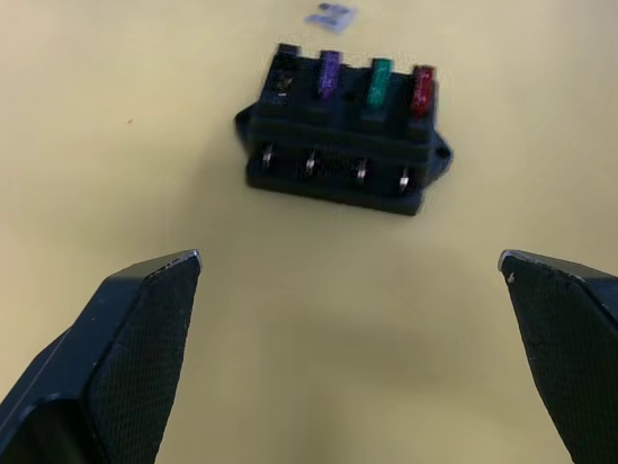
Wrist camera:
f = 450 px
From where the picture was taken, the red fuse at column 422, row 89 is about 138 millimeters away.
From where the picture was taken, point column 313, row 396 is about 121 millimeters away.
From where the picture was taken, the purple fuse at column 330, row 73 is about 142 millimeters away.
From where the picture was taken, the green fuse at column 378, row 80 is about 140 millimeters away.
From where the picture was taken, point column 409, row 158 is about 139 millimeters away.
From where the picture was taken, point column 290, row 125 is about 139 millimeters away.
